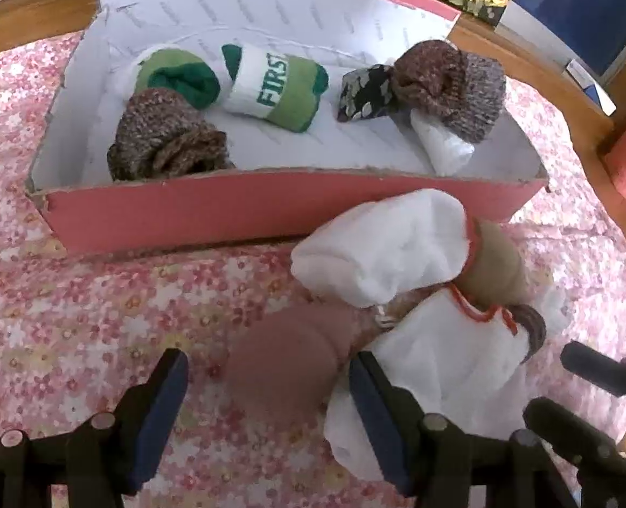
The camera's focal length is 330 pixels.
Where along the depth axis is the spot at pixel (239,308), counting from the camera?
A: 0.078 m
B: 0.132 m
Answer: B
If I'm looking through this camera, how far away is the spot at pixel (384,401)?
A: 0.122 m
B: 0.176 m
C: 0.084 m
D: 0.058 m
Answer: C
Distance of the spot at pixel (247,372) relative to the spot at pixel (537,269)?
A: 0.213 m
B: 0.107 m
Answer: A
